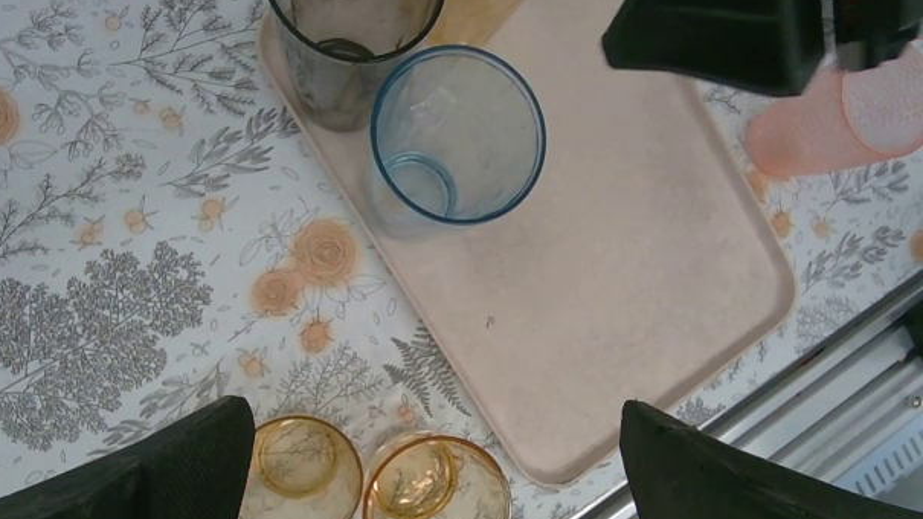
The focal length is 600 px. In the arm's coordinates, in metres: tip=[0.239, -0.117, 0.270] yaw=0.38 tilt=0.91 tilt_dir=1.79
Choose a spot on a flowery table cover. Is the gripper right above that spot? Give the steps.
Flowery table cover: at (154, 251)
Where the gripper would land: (362, 373)
Gap right in the image ≈ -0.133 m
Gap up in the image ≈ 0.080 m
Image right, in the arm's axes = (cos(yaw), sin(yaw)) = (cos(0.38), sin(0.38)) = (0.929, 0.371)
Image up, in the arm's axes = (-sin(yaw), cos(yaw)) = (-0.371, 0.929)
Move = gap right × image right + gap up × image up = -0.133 × (0.929, 0.371) + 0.080 × (-0.371, 0.929) = (-0.153, 0.025) m
New position = tip + move = (0.239, -0.117) + (-0.153, 0.025) = (0.086, -0.092) m
Distance to move = √((-0.153)² + 0.025²) = 0.155 m
Lined up (within 0.02 m)? 0.155 ≥ 0.02, so no
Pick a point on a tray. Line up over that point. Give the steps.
Tray: at (639, 269)
Where the gripper would land: (362, 373)
Gap right in the image ≈ 0.206 m
Gap up in the image ≈ 0.075 m
Image right, in the arm's axes = (cos(yaw), sin(yaw)) = (cos(0.38), sin(0.38)) = (0.929, 0.371)
Image up, in the arm's axes = (-sin(yaw), cos(yaw)) = (-0.371, 0.929)
Move = gap right × image right + gap up × image up = 0.206 × (0.929, 0.371) + 0.075 × (-0.371, 0.929) = (0.164, 0.146) m
New position = tip + move = (0.239, -0.117) + (0.164, 0.146) = (0.403, 0.029) m
Distance to move = √(0.164² + 0.146²) = 0.220 m
Already lined up (within 0.02 m)? 0.220 ≥ 0.02, so no
